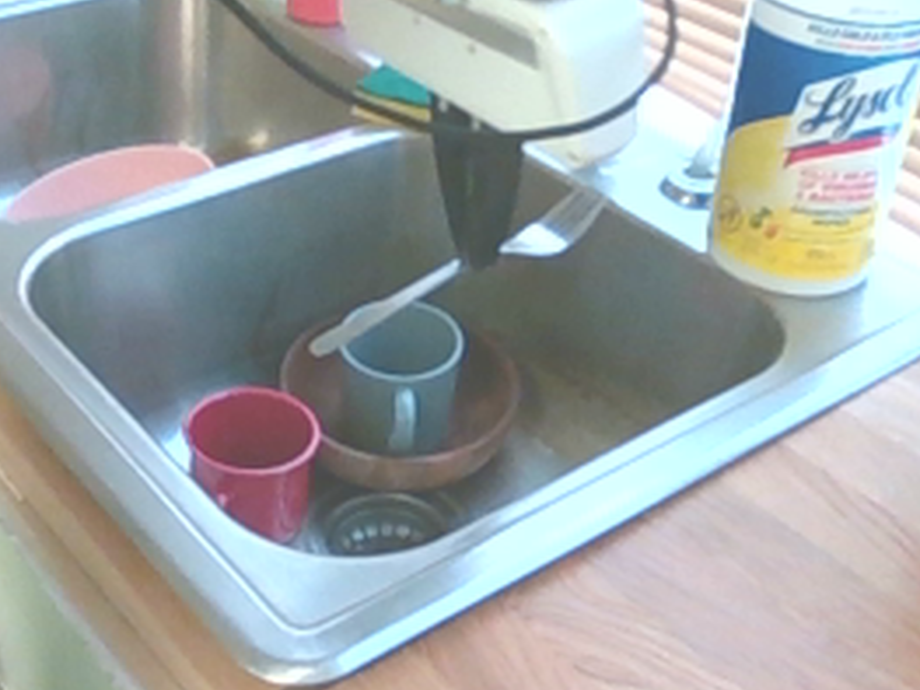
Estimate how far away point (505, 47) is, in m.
0.629
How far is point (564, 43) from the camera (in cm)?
58.2
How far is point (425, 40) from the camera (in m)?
0.683
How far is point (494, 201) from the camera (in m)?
0.712
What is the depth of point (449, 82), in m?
0.678
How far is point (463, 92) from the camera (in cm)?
67.0
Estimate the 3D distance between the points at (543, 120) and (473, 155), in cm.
8.2
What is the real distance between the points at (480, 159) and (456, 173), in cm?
2.9
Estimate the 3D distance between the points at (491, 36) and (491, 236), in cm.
12.5
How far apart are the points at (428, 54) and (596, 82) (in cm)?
11.6
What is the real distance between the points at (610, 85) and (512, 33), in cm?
5.3
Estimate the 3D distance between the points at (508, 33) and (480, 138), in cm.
7.4
